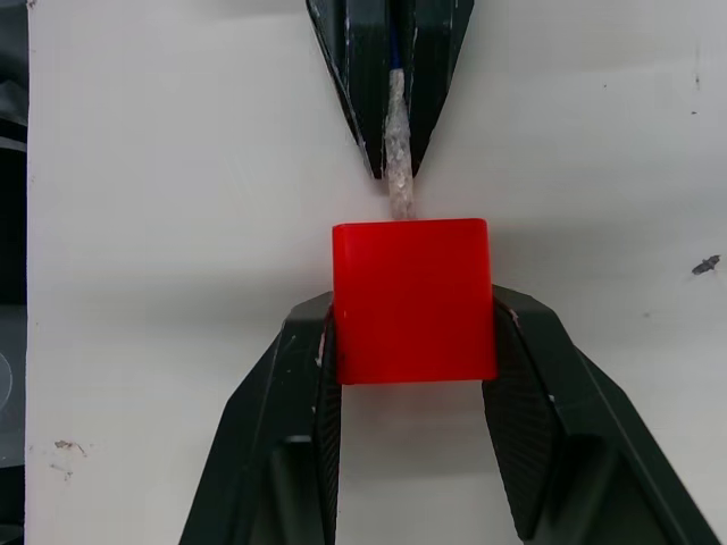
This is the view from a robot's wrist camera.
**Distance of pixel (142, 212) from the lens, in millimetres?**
109 mm.

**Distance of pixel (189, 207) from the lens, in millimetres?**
109 mm.

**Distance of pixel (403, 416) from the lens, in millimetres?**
85 mm.

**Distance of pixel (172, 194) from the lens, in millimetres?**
109 mm.

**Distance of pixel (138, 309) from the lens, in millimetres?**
106 mm.

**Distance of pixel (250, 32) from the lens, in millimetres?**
113 mm.

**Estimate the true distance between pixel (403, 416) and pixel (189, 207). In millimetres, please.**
71 mm.

